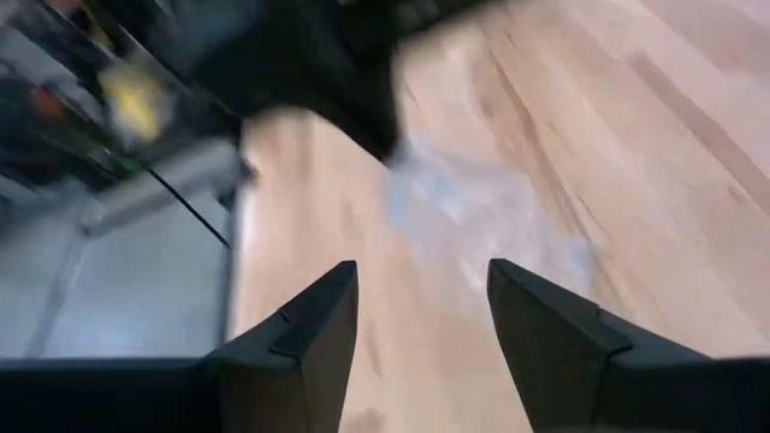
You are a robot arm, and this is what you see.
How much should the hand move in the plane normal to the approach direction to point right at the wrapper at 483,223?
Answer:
6.9 centimetres right; 5.8 centimetres down
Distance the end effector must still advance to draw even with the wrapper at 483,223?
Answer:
19.1 centimetres
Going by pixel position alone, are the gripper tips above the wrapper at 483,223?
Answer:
no
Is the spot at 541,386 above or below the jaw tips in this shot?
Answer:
below
